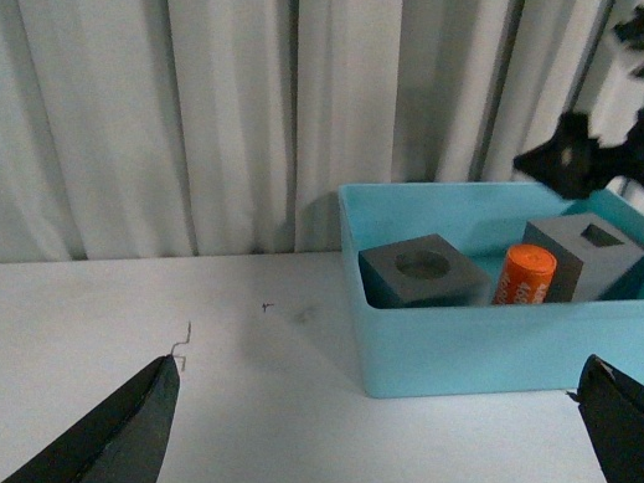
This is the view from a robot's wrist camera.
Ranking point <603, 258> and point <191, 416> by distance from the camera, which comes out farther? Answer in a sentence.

Point <603, 258> is more distant.

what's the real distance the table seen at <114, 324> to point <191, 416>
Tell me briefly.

Roughly 159 mm in a straight line.

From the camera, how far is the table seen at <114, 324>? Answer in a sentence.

The table seen at <114, 324> sits about 513 mm away.

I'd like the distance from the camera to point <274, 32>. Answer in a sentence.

It's about 493 mm away.

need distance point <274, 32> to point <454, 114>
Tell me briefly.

Best guess: 213 mm.

